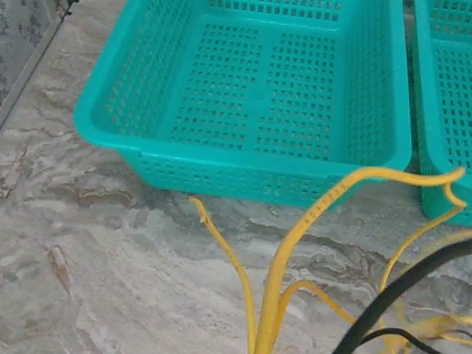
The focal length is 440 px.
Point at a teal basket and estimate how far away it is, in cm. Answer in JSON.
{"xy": [248, 80], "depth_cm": 51.4}
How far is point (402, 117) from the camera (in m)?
0.35
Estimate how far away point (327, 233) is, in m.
0.42
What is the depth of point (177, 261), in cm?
39.7
